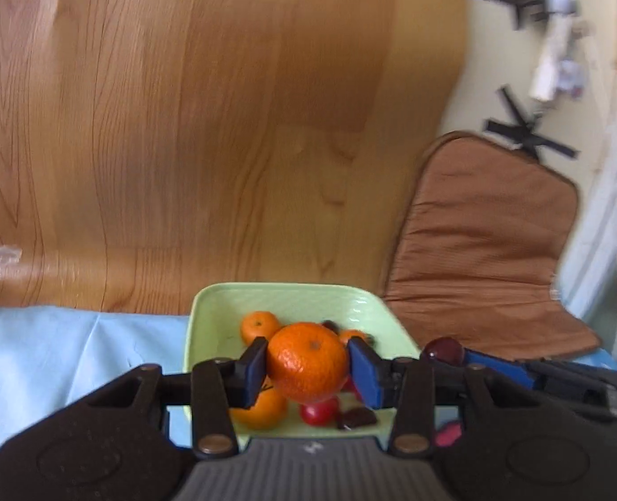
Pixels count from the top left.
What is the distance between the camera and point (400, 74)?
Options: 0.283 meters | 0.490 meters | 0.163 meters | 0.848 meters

0.283 meters

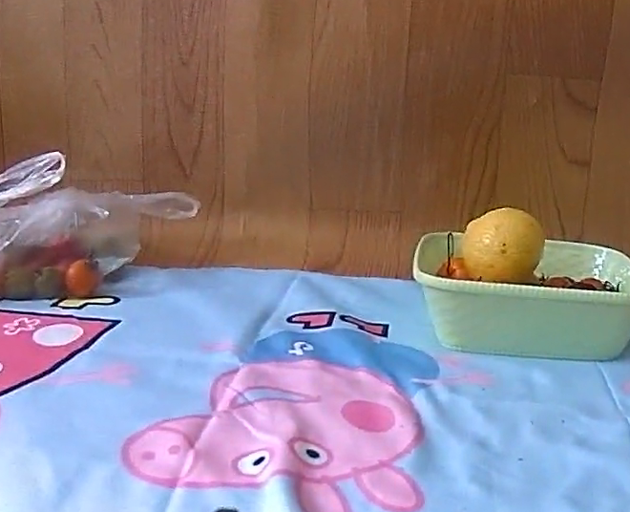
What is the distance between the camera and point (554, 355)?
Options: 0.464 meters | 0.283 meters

0.464 meters

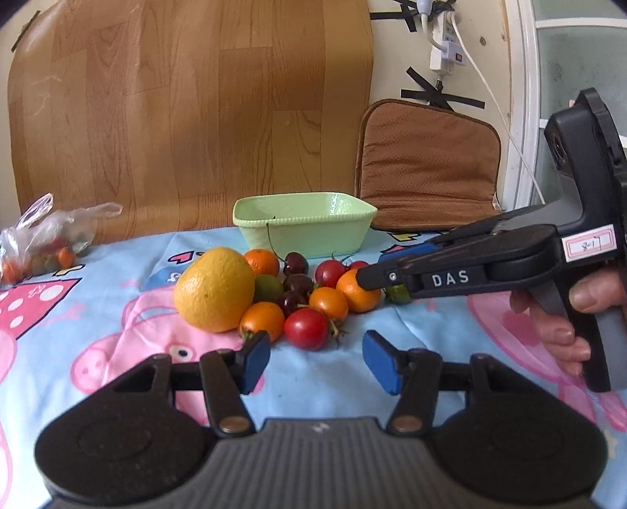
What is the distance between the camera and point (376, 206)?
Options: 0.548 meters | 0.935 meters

0.548 meters

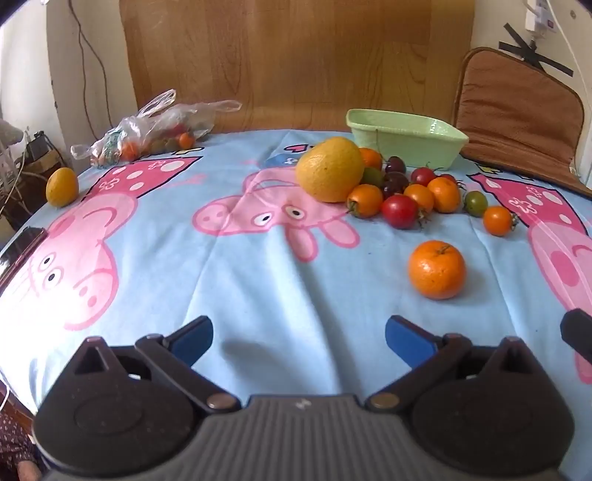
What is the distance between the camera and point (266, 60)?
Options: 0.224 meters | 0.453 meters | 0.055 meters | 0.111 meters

0.453 meters

